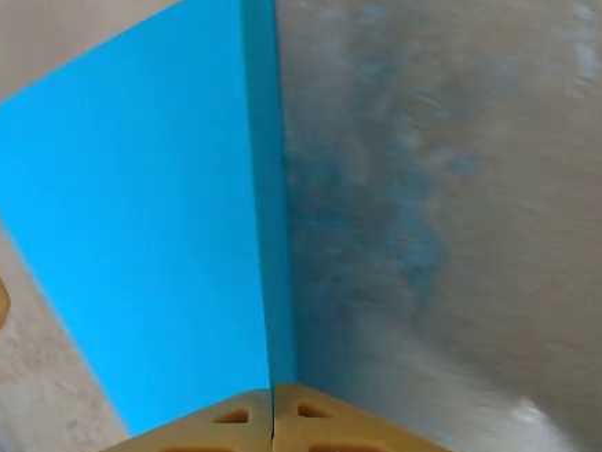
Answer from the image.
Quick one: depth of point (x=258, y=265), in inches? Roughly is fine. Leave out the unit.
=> 4
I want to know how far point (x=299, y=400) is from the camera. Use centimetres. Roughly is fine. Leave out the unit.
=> 8
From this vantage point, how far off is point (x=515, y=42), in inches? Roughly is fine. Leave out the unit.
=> 3
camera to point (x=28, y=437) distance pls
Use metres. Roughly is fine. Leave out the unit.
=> 0.39
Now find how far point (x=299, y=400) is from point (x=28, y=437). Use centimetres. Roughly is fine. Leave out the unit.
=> 39
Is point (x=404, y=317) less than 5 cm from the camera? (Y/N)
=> N
